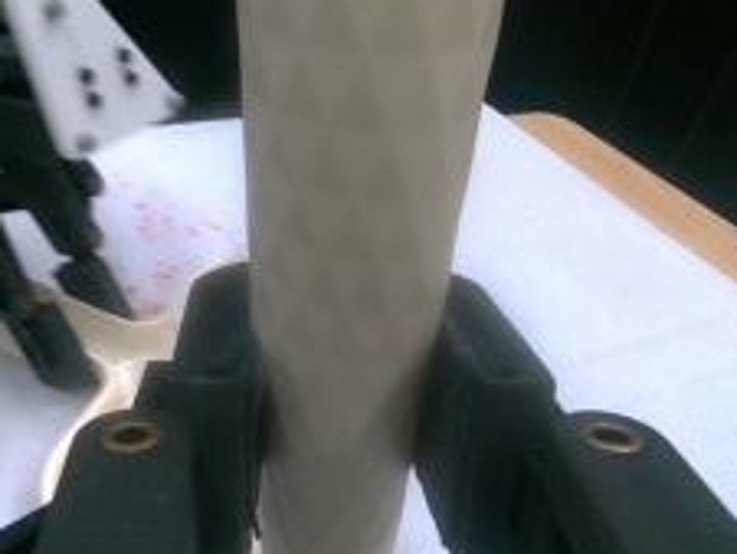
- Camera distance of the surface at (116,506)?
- about 59 millimeters
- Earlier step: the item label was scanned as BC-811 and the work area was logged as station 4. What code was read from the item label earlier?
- BC-811
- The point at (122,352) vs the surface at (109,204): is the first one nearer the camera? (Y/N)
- Y
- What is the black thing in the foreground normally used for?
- It is a gripper, used for grasping and holding objects.
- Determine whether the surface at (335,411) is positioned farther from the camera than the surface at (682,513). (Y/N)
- Y
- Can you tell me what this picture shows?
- A black gripper is holding a beige, tapered, column-like object with a faint diamond pattern above a white surface.
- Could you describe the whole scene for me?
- Two black jaws hold a beige, patterned, tapered object upright in the middle of the view. On the left, another black mechanism with a white plate is beside a cream-coloured curved object, with small reddish marks on the white surface nearby. A wood-coloured edge shows on the right, and the background is dark.
